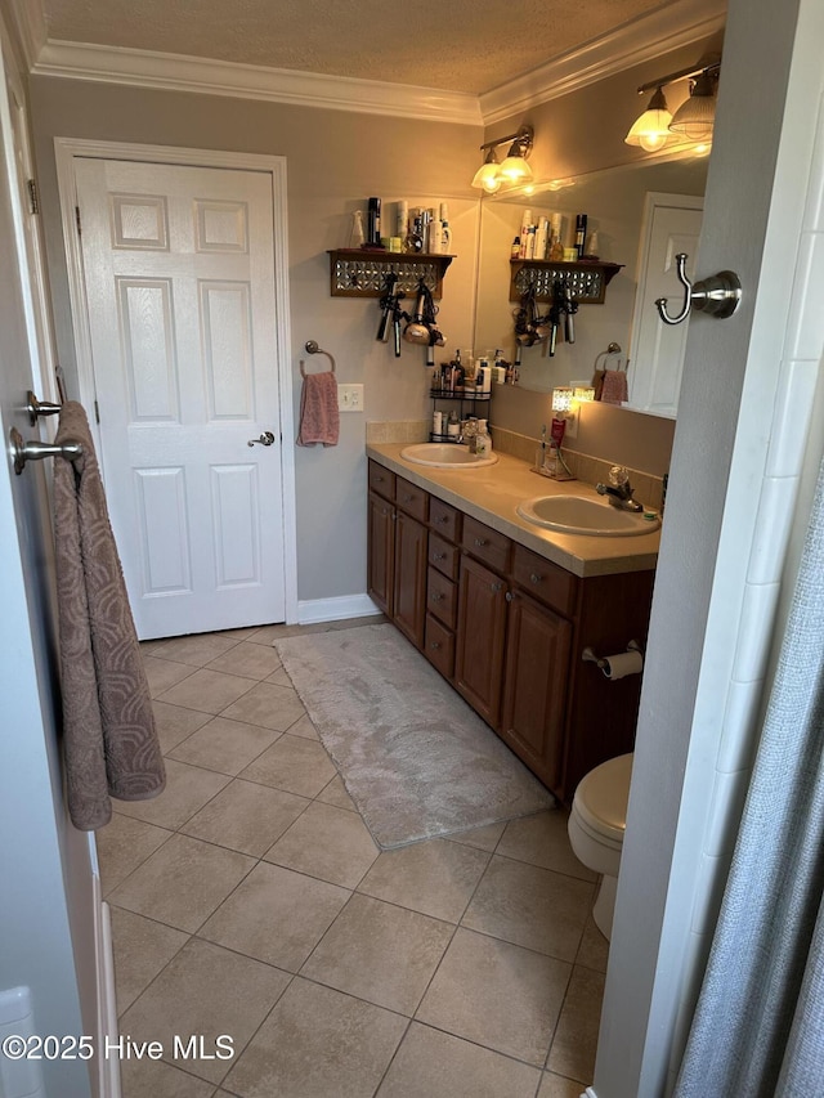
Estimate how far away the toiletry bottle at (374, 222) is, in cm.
335.7
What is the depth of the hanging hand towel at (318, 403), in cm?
351.2
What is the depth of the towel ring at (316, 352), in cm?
348.0
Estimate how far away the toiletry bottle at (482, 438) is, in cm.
351.6
